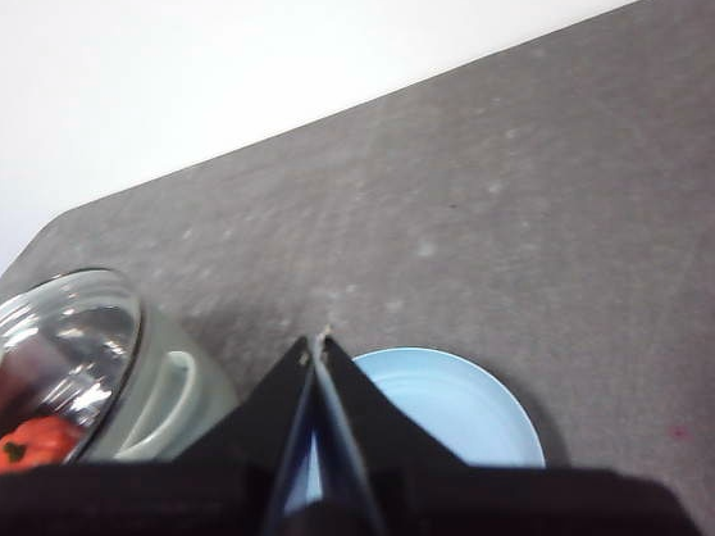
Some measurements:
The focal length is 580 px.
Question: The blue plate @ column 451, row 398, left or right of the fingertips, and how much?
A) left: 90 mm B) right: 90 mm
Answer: B)

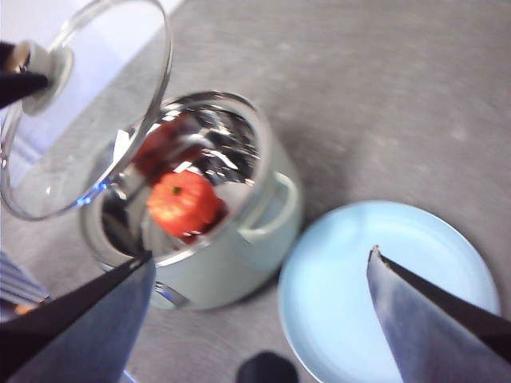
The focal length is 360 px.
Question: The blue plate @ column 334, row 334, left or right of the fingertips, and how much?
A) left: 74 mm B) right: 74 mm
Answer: B)

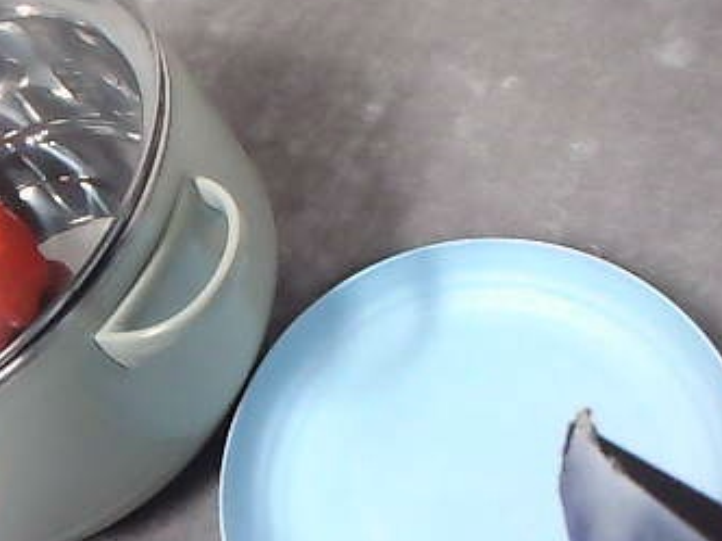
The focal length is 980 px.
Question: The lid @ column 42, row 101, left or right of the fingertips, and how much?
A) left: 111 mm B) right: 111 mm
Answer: A)

